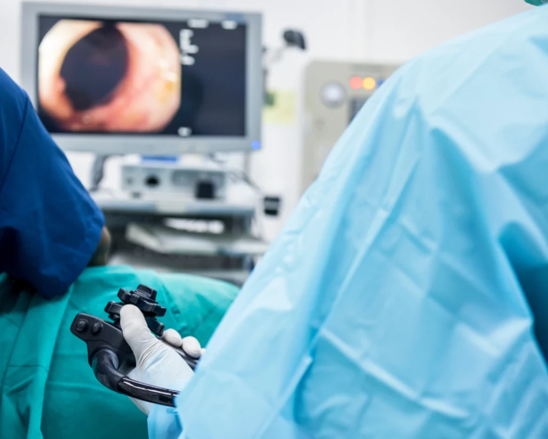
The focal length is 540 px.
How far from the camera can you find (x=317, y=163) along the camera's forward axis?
8.34 ft

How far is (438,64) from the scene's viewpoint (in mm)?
414

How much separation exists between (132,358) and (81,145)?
119 cm

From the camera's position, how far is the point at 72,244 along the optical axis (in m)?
0.77

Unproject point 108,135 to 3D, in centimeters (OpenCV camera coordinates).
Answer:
(-52, -27, 171)

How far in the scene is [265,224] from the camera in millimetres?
2996

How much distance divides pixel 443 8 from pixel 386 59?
0.43 m

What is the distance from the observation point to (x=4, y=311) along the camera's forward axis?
74 cm

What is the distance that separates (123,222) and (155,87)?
17.5 inches

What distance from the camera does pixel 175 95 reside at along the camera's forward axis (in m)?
1.71

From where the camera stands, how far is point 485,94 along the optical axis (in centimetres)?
39

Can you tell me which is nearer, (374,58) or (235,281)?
(235,281)

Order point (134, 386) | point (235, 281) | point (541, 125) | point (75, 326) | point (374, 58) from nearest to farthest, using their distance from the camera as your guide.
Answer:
point (541, 125), point (134, 386), point (75, 326), point (235, 281), point (374, 58)

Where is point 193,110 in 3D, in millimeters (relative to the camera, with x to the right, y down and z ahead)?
(-257, -348, 1731)

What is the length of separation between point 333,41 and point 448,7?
687mm

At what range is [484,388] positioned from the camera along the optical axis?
357 millimetres

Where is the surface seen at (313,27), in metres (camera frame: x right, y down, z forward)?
(0.22, -1.05, 2.97)

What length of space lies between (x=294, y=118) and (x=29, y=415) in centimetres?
248

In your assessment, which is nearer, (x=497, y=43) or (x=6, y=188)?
(x=497, y=43)

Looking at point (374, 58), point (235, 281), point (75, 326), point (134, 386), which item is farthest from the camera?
point (374, 58)

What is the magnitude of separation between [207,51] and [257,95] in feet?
0.69

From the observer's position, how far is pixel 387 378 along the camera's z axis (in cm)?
38

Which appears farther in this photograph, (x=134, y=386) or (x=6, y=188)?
(x=6, y=188)
